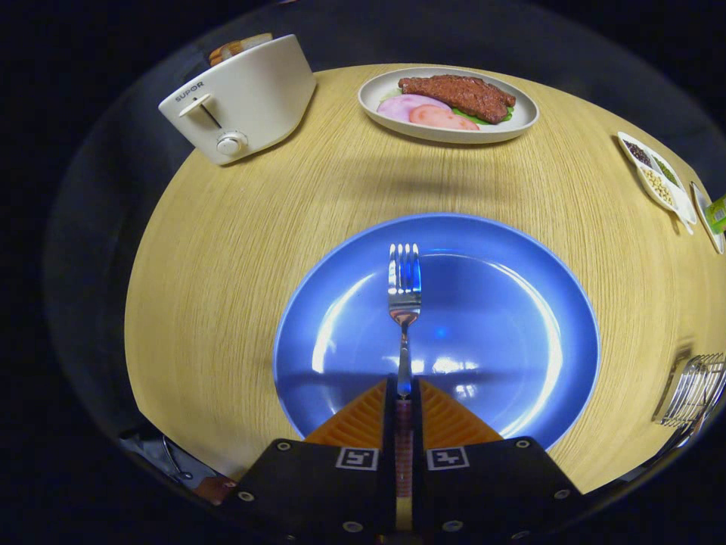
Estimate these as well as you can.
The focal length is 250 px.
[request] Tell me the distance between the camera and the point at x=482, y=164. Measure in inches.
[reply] ~7.1 inches
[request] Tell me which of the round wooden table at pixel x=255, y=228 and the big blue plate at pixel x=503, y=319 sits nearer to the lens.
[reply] the big blue plate
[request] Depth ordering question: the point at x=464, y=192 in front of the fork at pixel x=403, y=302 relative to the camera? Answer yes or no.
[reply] no
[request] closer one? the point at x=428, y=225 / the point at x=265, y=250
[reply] the point at x=428, y=225
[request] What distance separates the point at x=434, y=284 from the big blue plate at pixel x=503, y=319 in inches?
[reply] ~2.0 inches
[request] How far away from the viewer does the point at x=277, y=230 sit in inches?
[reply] ~8.0 inches
